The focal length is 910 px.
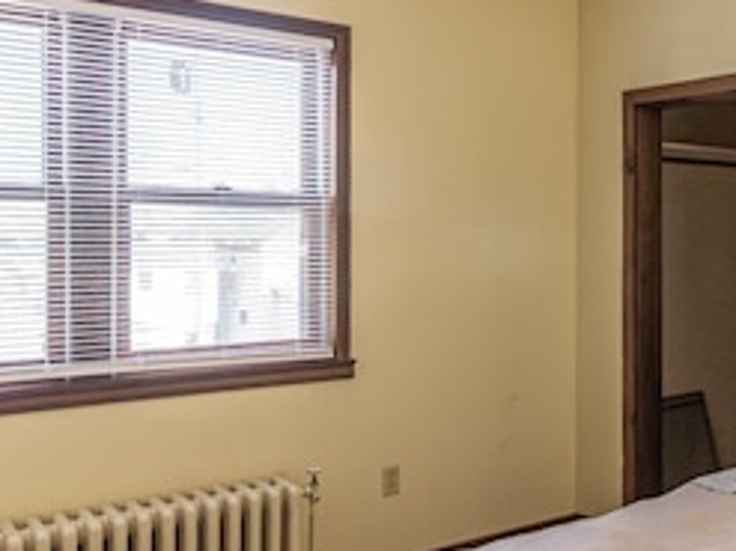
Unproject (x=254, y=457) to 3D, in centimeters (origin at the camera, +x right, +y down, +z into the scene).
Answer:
(-37, 64, 337)

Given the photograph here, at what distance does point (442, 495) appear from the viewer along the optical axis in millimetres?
3766

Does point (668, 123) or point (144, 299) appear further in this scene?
point (668, 123)

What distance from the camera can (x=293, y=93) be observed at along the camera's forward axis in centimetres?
346

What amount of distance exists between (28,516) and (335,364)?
1081mm

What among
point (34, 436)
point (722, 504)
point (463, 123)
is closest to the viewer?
point (722, 504)

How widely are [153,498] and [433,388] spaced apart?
44.7 inches

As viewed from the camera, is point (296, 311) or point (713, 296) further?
point (713, 296)

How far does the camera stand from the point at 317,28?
3454mm

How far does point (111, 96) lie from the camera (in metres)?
3.15

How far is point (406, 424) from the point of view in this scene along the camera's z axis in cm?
367

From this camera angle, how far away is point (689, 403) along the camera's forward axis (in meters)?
4.32

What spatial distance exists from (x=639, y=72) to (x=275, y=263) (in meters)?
1.69

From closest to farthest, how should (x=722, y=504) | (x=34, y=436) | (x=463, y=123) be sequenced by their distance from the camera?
1. (x=722, y=504)
2. (x=34, y=436)
3. (x=463, y=123)

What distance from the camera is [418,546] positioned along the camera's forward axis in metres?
3.72

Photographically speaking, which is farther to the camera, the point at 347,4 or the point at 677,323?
the point at 677,323

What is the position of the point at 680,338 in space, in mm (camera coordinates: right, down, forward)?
(1543, 310, 4273)

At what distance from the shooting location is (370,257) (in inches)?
141

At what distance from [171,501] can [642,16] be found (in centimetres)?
259

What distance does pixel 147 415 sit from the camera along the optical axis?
320 cm

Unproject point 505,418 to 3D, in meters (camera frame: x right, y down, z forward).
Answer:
(0.60, 0.62, 3.90)

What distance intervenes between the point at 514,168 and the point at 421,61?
61 centimetres

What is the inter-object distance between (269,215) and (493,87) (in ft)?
3.69
